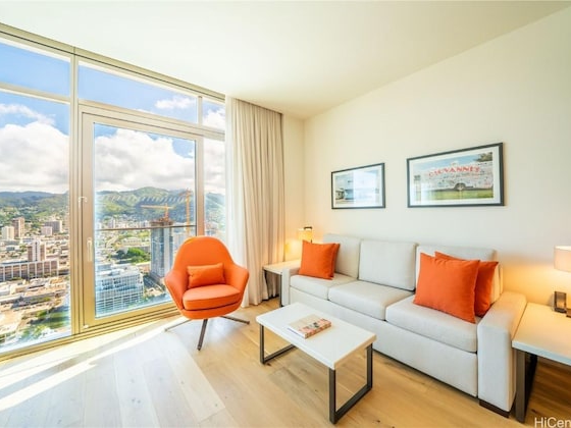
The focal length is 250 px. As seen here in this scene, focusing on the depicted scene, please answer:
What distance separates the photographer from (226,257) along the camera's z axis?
295 centimetres

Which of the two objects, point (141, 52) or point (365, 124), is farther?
point (365, 124)

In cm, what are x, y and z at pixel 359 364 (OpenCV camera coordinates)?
(61, 123, 200)

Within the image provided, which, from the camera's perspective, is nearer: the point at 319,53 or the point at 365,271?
the point at 319,53

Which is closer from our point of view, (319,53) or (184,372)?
(184,372)

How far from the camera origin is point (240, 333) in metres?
2.54

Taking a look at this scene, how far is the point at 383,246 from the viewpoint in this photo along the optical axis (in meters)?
2.68

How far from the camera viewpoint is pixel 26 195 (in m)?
2.27

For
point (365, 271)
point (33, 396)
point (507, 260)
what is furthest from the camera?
point (365, 271)

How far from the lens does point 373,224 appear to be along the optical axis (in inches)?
121

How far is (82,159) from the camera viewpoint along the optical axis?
97.2 inches

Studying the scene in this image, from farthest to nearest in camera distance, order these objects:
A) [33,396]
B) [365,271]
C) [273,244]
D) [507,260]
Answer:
[273,244] > [365,271] > [507,260] > [33,396]

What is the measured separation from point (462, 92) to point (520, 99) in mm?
460

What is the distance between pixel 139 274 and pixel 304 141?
299 cm

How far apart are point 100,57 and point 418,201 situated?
3586mm

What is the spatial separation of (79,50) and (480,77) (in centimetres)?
377

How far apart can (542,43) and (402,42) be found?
104cm

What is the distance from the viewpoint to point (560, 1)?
1.74 metres

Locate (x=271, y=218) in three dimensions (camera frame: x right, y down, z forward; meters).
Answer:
(-0.19, 0.07, 3.62)

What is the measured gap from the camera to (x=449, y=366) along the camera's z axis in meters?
1.66

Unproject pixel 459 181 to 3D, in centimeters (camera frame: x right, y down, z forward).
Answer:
(167, -31, 233)

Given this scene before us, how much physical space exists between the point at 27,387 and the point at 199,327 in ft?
4.15

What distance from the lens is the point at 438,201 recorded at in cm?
247
